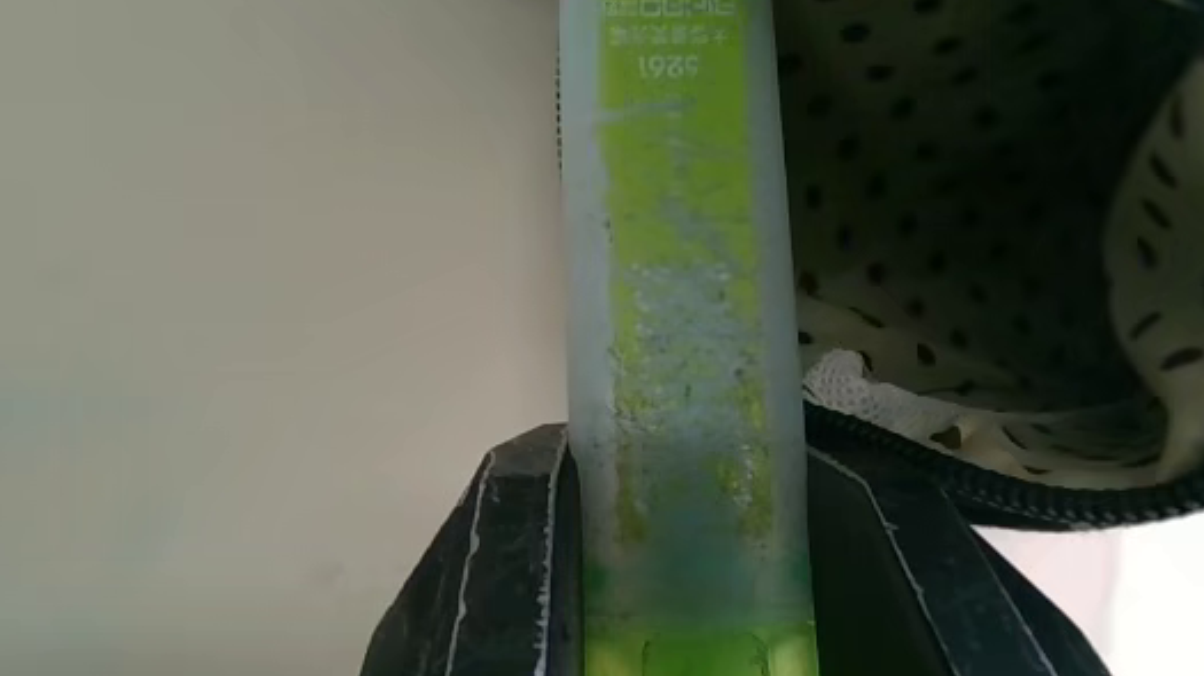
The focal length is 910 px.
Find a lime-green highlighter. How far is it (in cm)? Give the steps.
Pixel: (682, 315)
Opposite edges: (570, 425), (802, 416)
Apparent size = sqrt((802 - 570)**2 + (425 - 416)**2) = 232 px
Physical size ~ 2.2 cm
Depth = focal length * physical size / apparent size = 910 * 2.2 / 232 = 8.6 cm
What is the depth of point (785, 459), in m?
0.085
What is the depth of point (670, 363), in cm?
8.7
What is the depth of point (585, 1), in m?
0.094
